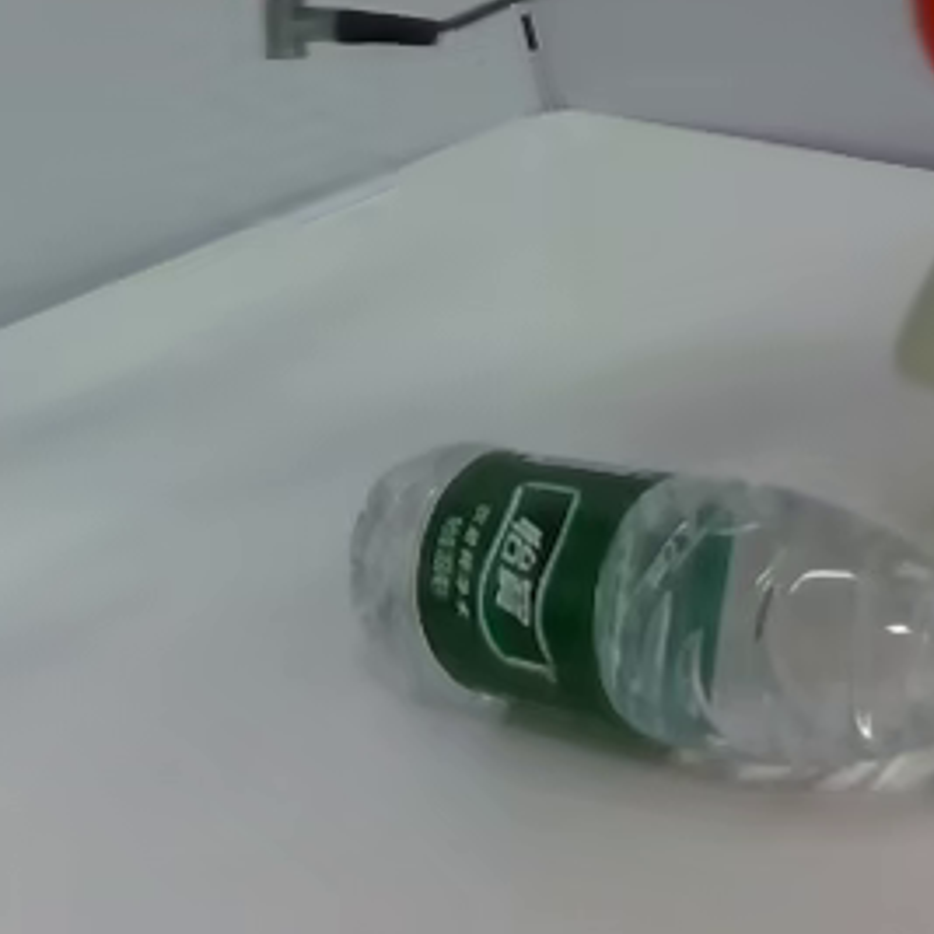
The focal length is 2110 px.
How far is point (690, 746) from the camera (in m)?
0.467
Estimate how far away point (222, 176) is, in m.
1.026
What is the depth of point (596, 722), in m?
0.486
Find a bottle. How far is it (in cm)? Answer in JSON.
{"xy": [739, 624], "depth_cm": 44.8}
